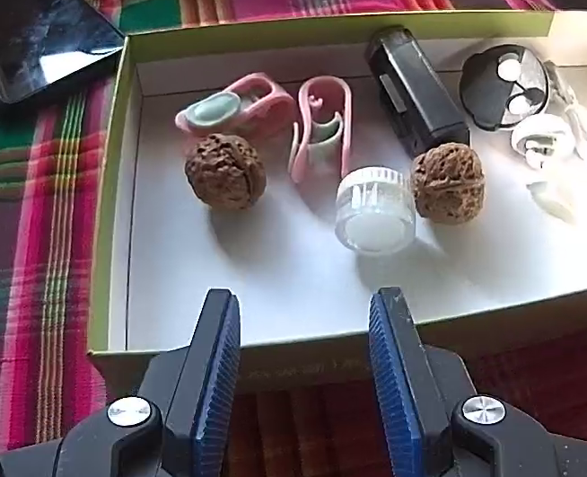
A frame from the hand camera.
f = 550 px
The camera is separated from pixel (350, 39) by 23.3 centimetres.
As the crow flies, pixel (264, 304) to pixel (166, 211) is 5.4 centimetres.
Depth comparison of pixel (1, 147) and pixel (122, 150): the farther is pixel (1, 147).
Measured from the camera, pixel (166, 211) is 20.5 centimetres away.
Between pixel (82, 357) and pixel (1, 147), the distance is 11.8 centimetres.
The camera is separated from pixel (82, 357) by 17.1 centimetres.
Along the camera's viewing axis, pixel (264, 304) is 18.3 centimetres out.
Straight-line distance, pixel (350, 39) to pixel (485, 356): 14.6 centimetres.
